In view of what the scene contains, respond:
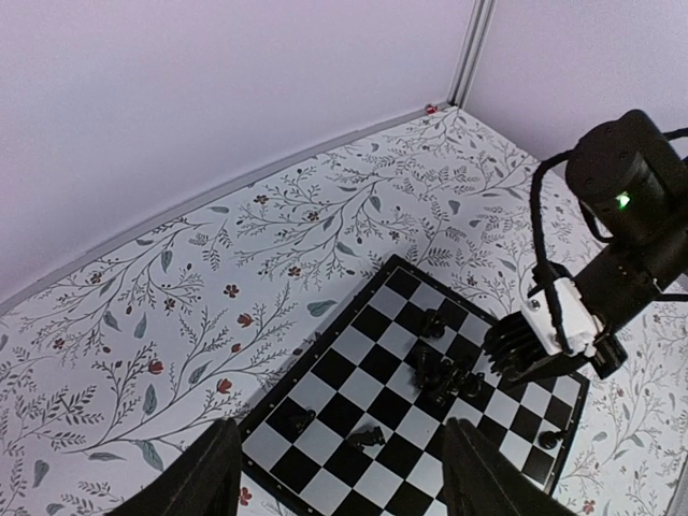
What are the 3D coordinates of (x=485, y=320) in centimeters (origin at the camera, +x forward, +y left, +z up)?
(37.8, -15.9, -7.5)

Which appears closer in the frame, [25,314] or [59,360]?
[59,360]

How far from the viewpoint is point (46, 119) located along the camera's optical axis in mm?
277

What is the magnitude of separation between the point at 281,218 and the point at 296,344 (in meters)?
0.174

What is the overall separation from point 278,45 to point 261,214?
224mm

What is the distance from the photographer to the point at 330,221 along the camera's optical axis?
466mm

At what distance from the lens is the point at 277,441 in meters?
0.281

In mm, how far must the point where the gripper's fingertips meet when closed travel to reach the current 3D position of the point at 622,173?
191

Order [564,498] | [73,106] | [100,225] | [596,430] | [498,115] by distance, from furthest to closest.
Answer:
[498,115], [100,225], [596,430], [73,106], [564,498]

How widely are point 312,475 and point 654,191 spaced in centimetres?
31.9

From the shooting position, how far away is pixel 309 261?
42.4cm

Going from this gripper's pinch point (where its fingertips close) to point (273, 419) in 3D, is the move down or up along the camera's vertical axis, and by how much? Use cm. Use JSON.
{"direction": "down", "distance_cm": 9.3}

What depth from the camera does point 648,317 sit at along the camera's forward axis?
422 millimetres

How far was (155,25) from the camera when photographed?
0.978 feet

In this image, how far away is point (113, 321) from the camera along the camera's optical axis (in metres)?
0.343

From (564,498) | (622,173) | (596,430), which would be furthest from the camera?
(596,430)

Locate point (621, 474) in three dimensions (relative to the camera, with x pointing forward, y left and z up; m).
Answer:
(0.279, -0.320, -0.252)

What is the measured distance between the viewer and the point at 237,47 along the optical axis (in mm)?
383

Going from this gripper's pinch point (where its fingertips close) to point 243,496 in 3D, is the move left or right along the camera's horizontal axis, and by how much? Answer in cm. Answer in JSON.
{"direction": "left", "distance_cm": 8.4}

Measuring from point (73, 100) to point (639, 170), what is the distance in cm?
47.4

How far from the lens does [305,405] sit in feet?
0.996

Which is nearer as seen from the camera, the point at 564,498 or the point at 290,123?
the point at 564,498

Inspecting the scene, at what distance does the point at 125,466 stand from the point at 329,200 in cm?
39.8

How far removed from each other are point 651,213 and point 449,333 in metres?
0.239

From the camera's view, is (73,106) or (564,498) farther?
(73,106)

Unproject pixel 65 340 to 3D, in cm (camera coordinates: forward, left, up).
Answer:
(31.8, 30.4, -9.6)

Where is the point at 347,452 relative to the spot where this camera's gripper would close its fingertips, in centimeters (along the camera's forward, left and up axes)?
(18.7, -0.5, -11.7)
